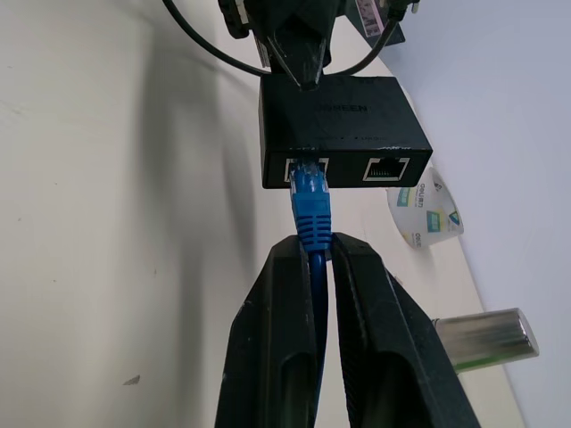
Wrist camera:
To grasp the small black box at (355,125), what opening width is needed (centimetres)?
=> 4.5 centimetres
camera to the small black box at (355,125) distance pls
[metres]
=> 0.132 metres
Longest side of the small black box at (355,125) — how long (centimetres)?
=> 6.4 centimetres
